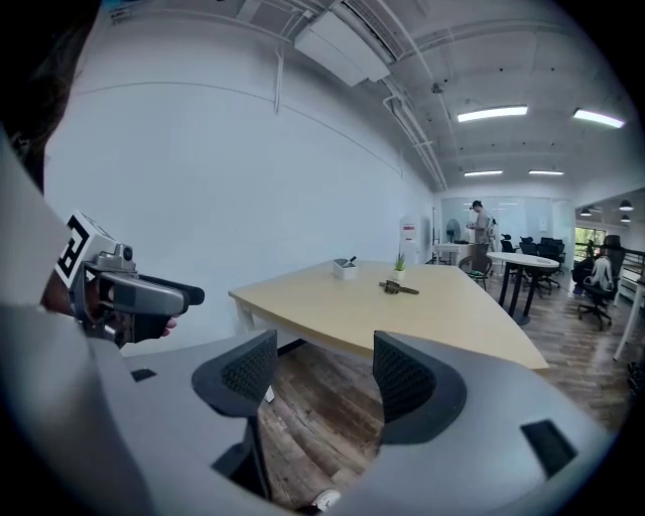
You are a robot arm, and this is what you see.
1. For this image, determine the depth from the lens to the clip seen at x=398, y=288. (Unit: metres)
0.533m
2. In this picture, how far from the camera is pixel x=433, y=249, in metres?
3.113m
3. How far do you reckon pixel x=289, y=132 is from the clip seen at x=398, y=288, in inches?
55.4in
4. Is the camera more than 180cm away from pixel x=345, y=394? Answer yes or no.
No
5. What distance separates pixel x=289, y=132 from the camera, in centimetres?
106.5cm
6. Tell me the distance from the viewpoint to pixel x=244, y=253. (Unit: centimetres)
93.2cm
